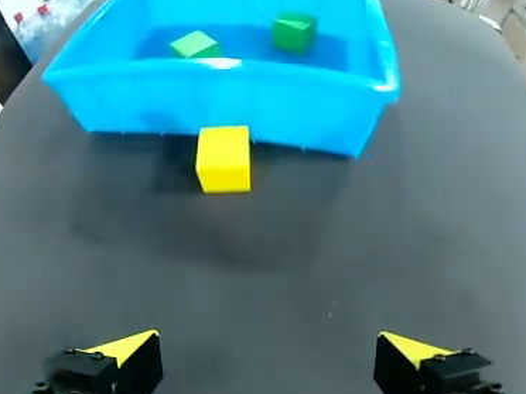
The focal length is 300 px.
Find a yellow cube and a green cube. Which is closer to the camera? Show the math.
Yellow cube: pixel (222, 147), depth: about 16.7 cm
Green cube: pixel (194, 45), depth: about 19.7 cm
Comparison: 16.7 < 19.7
Closer: yellow cube
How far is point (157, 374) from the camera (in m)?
0.10
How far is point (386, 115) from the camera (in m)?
0.22
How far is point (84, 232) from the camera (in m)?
0.18
